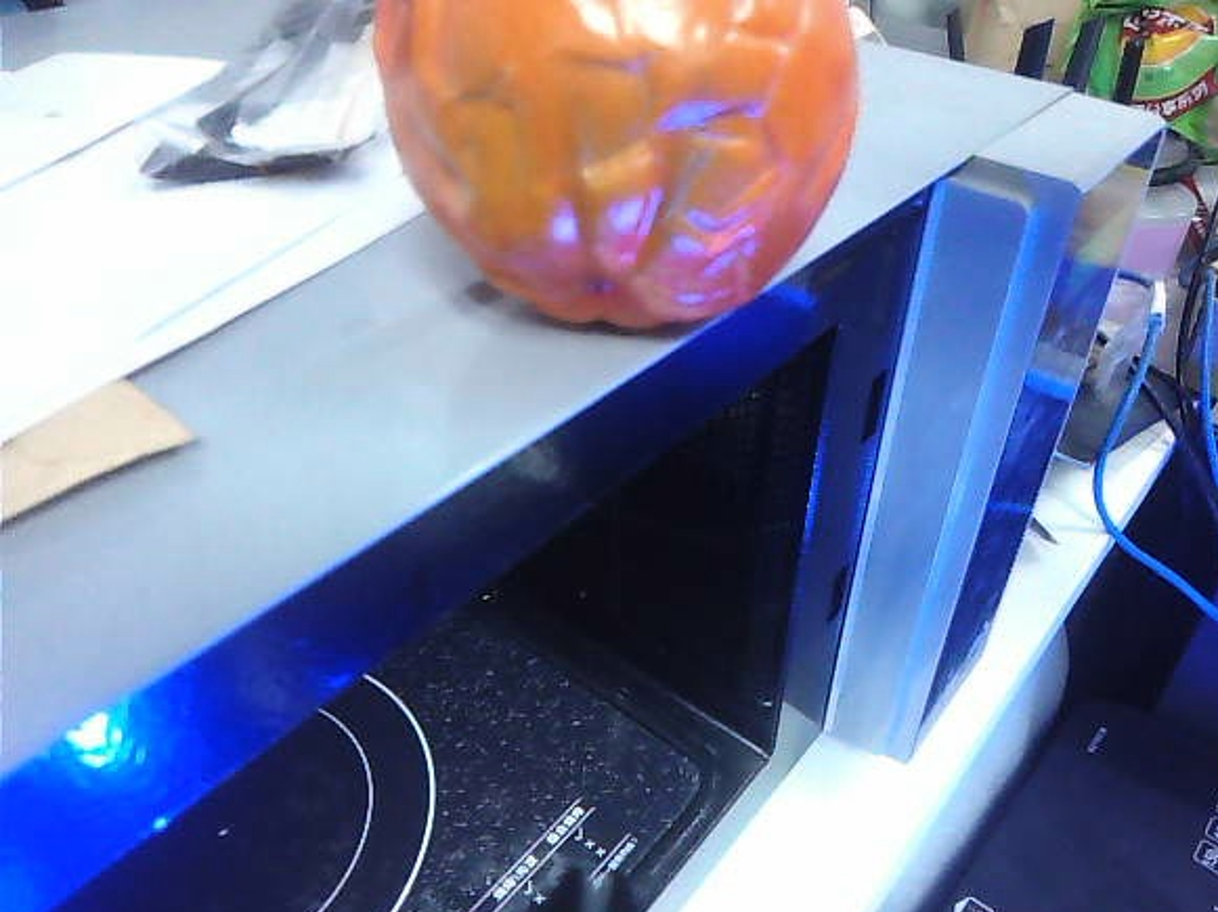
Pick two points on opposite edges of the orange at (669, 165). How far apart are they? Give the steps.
Actual size ≈ 6.9 cm
Opposite edges: (403, 165), (845, 165)
Apparent size = 845 - 403 = 442 px
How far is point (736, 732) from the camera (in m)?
0.36
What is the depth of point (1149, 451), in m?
0.59
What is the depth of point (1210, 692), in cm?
70.9
